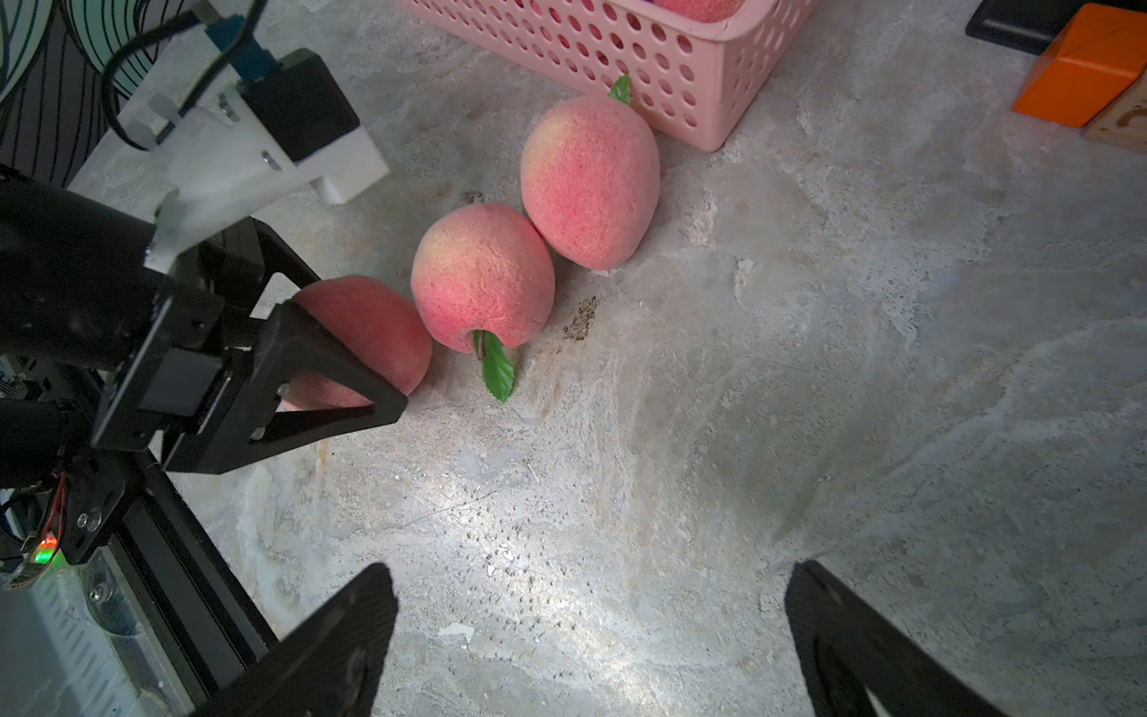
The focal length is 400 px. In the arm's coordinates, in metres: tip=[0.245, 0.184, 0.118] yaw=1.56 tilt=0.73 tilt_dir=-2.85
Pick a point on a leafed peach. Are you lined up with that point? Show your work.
Leafed peach: at (482, 273)
Where the gripper would land if lowered vertically: (642, 515)
Error right in the picture ≈ -0.064 m
Error up in the picture ≈ 0.104 m
Picture right, in the arm's axes = (cos(yaw), sin(yaw)) = (cos(1.56), sin(1.56)) = (0.011, 1.000)
Picture up, in the arm's axes = (-sin(yaw), cos(yaw)) = (-1.000, 0.011)
Move = error right * picture right + error up * picture up = -0.064 * (0.011, 1.000) + 0.104 * (-1.000, 0.011) = (-0.105, -0.063) m
Goal = tip + move = (0.245, 0.184) + (-0.105, -0.063) = (0.140, 0.121) m
Length of the move = sqrt((-0.105)^2 + (-0.063)^2) = 0.122 m
Lined up (within 0.02 m)? 0.122 >= 0.02, so no
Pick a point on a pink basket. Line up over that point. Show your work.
Pink basket: at (695, 127)
Where the gripper would land if lowered vertically: (642, 515)
Error right in the picture ≈ 0.037 m
Error up in the picture ≈ 0.193 m
Picture right, in the arm's axes = (cos(yaw), sin(yaw)) = (cos(1.56), sin(1.56)) = (0.011, 1.000)
Picture up, in the arm's axes = (-sin(yaw), cos(yaw)) = (-1.000, 0.011)
Move = error right * picture right + error up * picture up = 0.037 * (0.011, 1.000) + 0.193 * (-1.000, 0.011) = (-0.193, 0.039) m
Goal = tip + move = (0.245, 0.184) + (-0.193, 0.039) = (0.052, 0.223) m
Length of the move = sqrt((-0.193)^2 + 0.039^2) = 0.197 m
Already lined up (within 0.02 m)? 0.197 >= 0.02, so no
